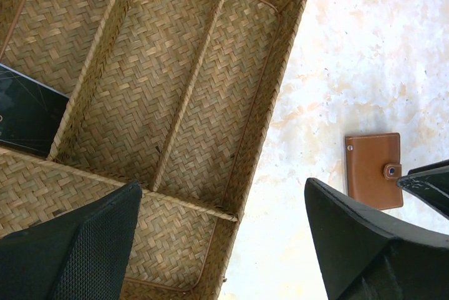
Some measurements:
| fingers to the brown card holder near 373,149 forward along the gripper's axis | 15 cm |
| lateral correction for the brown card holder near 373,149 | right 20 cm |
